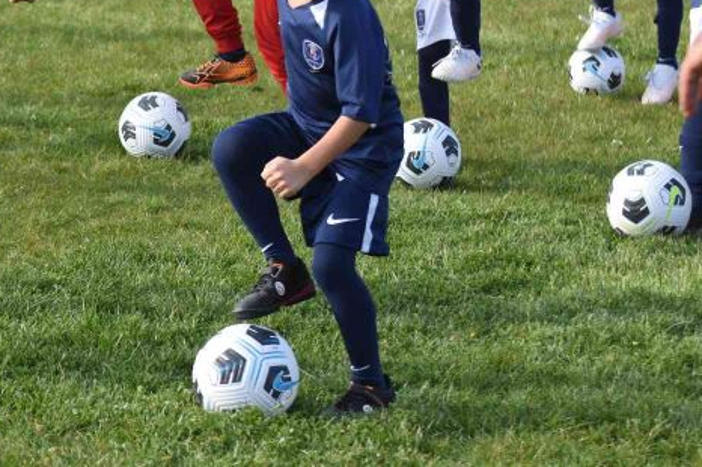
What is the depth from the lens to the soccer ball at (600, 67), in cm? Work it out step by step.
Opposite edges: (568, 70), (625, 70)
Physical span across the view ≈ 29.9 cm
Span in the image = 625 - 568 = 57 px
Focal length ≈ 3300 px
Depth = focal length · physical span / span in the image = 3300 · 29.9 / 57 = 1731.1 cm
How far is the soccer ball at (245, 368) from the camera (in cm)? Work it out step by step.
Opposite edges: (191, 372), (300, 371)
Physical span across the view ≈ 29.4 cm
Span in the image = √((300 - 191)² + (372 - 371)²) = 109 px
Depth = focal length · physical span / span in the image = 3300 · 29.4 / 109 = 890.1 cm
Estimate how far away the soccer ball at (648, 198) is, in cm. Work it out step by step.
Opposite edges: (606, 198), (692, 198)
Physical span across the view ≈ 31.7 cm
Span in the image = 692 - 606 = 86 px
Depth = focal length · physical span / span in the image = 3300 · 31.7 / 86 = 1216.4 cm
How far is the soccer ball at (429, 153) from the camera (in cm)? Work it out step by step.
Opposite edges: (427, 117), (427, 189)
Physical span across the view ≈ 29.7 cm
Span in the image = 189 - 117 = 72 px
Depth = focal length · physical span / span in the image = 3300 · 29.7 / 72 = 1361.2 cm
